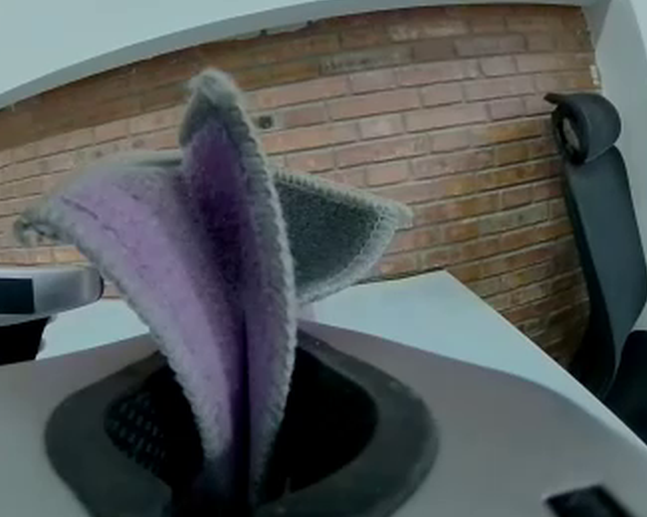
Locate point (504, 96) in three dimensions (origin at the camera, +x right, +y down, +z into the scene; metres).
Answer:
(0.512, -0.397, 0.707)

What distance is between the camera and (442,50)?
0.66 meters

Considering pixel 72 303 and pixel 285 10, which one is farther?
pixel 285 10

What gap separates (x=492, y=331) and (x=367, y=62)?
642 millimetres

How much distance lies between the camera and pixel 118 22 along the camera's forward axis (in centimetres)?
43.7

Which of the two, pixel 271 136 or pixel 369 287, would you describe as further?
pixel 369 287

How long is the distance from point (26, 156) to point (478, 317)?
1289mm

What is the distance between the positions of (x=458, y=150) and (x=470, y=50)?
27.1 cm

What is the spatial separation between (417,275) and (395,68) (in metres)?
0.53

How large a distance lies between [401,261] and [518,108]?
527 mm

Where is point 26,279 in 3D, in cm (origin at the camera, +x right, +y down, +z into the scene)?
(-15.3, 2.3, 11.7)

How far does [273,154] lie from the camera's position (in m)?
0.70

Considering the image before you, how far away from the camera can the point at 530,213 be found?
2.659 ft

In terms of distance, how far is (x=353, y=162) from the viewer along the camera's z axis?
727 millimetres

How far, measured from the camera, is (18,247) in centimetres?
72.4

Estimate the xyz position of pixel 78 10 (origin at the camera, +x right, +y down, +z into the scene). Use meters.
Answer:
(-0.583, -0.577, 0.406)

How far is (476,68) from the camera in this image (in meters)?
0.68

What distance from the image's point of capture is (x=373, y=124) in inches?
27.65

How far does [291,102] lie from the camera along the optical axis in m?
0.67

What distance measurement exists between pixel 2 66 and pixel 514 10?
149.2 cm

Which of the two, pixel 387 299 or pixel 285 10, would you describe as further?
pixel 387 299
